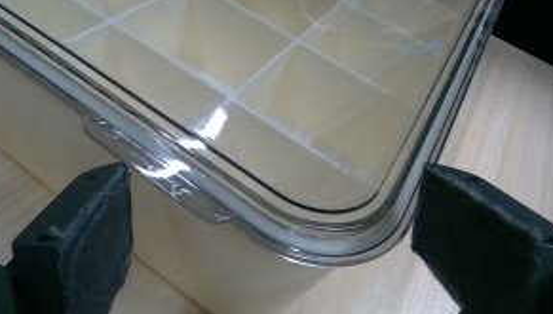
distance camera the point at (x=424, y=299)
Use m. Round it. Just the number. 0.19
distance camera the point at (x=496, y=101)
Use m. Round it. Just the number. 0.31
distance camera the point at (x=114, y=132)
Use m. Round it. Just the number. 0.09
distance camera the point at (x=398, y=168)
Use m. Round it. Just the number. 0.10
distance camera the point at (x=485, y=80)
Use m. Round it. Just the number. 0.33
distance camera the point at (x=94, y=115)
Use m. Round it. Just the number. 0.09
